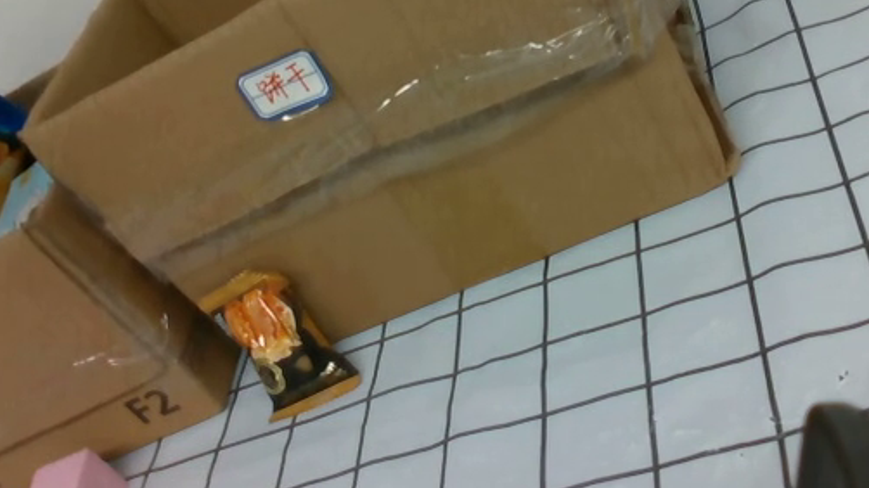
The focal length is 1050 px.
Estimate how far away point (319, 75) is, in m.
0.44
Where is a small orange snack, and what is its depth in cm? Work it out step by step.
Position in the image: (305, 374)
Edges: (240, 276), (319, 404)
Size in the image = sqrt((319 - 240)**2 + (404 - 276)**2) = 150 px
Actual size ~ 7.7 cm
Depth = focal length * actual size / size in the image = 1050 * 7.7 / 150 = 53.9 cm
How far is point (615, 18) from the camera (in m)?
0.42
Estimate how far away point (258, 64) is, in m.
0.44
